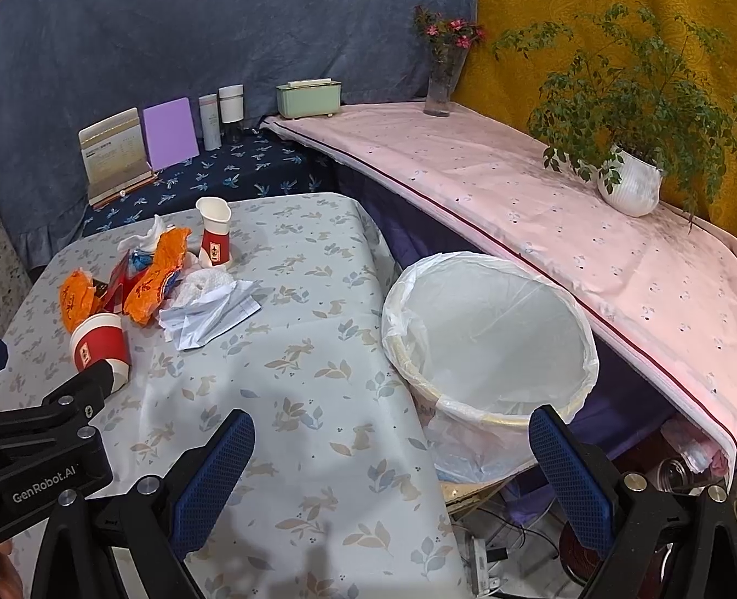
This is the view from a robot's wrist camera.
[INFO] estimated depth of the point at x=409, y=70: 110.6 centimetres
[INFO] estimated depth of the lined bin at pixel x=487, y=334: 49.8 centimetres
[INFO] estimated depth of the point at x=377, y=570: 18.4 centimetres
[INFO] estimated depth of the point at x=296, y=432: 26.8 centimetres
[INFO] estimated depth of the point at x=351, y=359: 32.3 centimetres
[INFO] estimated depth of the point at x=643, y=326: 31.9 centimetres
